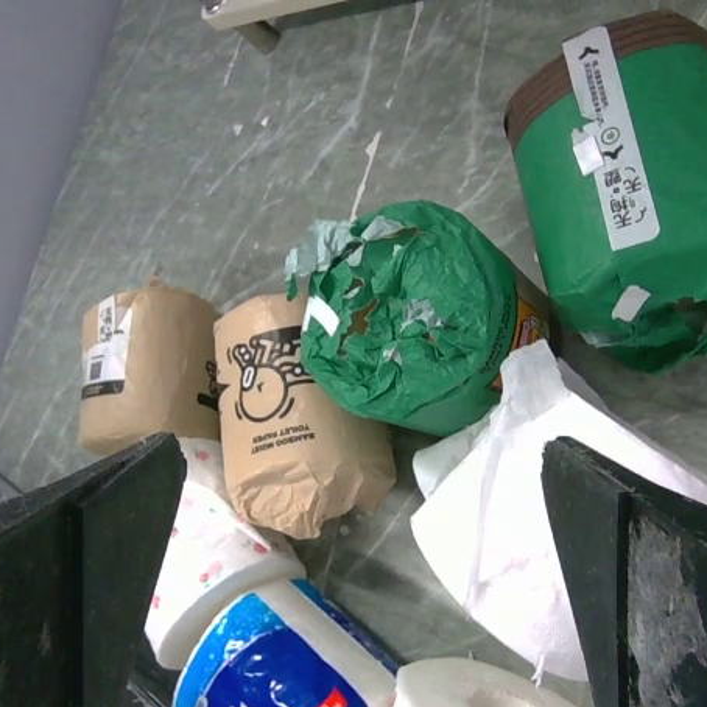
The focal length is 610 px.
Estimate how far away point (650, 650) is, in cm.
9.3
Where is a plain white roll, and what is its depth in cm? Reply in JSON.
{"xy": [452, 701], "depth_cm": 29.4}
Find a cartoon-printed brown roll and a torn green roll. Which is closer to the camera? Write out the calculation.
Cartoon-printed brown roll: at (306, 460), depth ≈ 34.4 cm
Torn green roll: at (416, 315), depth ≈ 27.8 cm
Comparison: 27.8 < 34.4
Closer: torn green roll
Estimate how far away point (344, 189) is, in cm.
49.6
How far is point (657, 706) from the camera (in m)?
0.091
